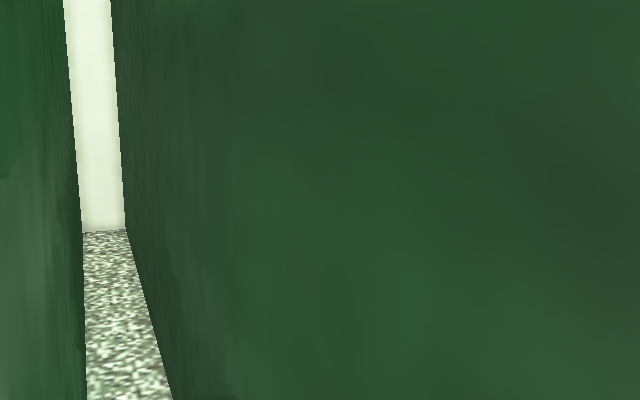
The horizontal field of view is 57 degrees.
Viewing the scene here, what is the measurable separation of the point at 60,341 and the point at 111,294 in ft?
3.742

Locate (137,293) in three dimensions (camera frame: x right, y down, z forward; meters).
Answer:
(-0.497, 0.255, 1.592)

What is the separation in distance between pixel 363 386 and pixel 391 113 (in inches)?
5.33

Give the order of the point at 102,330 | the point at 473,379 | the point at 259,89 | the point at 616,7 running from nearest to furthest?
the point at 616,7 → the point at 473,379 → the point at 259,89 → the point at 102,330

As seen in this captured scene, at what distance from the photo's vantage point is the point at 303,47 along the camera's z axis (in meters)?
0.328

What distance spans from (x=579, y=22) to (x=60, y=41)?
1311mm

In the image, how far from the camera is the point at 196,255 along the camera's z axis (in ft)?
2.373

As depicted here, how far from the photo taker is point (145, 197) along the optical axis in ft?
4.324

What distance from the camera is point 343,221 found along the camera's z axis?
0.294 meters

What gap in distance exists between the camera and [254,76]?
424 mm

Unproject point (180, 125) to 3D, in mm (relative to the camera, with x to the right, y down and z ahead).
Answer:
(-182, -97, 764)

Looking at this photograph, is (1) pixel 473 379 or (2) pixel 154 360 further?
(2) pixel 154 360

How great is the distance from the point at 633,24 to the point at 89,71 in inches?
83.42

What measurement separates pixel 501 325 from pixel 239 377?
15.97 inches

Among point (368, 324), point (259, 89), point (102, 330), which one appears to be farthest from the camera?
point (102, 330)

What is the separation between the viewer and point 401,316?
0.245 m

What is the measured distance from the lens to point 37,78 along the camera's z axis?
482mm

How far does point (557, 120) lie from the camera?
156 mm

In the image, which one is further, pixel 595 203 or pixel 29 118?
pixel 29 118

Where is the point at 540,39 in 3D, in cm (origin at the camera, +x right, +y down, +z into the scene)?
(6.0, -4.4, 16.0)

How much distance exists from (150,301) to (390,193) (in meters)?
1.260

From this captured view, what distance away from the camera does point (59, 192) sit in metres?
0.692
